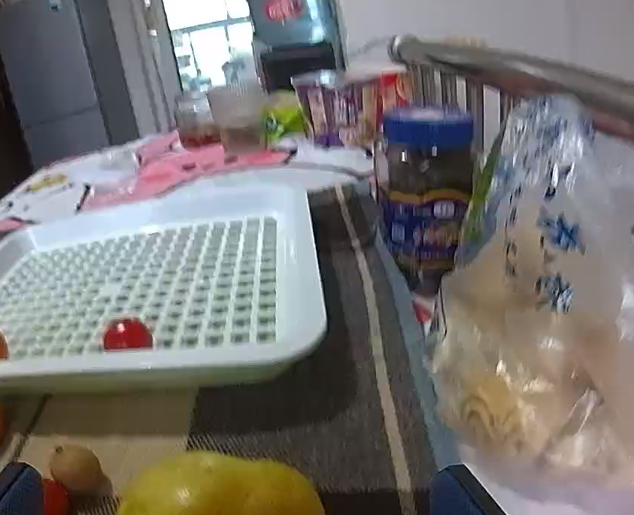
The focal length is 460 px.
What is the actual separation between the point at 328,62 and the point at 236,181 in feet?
2.80

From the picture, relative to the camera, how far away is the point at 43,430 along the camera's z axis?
0.21 m

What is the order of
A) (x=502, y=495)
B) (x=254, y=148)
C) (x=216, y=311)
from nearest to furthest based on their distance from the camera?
(x=502, y=495), (x=216, y=311), (x=254, y=148)

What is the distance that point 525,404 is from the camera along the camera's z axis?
0.17 metres

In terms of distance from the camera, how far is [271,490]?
0.12 metres

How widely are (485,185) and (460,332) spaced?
78mm

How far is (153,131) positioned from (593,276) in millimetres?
3059

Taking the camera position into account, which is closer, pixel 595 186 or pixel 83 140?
pixel 595 186

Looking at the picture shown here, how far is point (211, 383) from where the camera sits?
0.24 m

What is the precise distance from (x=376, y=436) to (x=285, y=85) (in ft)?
4.10

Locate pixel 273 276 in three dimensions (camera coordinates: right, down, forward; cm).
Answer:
(-3.1, 1.3, 32.7)

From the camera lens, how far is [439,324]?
23.5cm

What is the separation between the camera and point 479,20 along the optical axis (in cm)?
111.9

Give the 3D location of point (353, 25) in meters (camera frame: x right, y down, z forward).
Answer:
(0.122, -0.631, 1.143)

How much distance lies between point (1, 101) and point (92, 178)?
79.69 inches

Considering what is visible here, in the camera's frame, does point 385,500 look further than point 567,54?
No

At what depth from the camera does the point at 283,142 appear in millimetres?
694

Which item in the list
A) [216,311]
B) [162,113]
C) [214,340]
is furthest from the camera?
[162,113]

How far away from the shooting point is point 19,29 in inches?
73.27

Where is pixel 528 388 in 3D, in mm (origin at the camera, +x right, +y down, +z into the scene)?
(89, 49, 172)

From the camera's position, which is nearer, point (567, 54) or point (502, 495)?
point (502, 495)

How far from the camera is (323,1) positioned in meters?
1.20
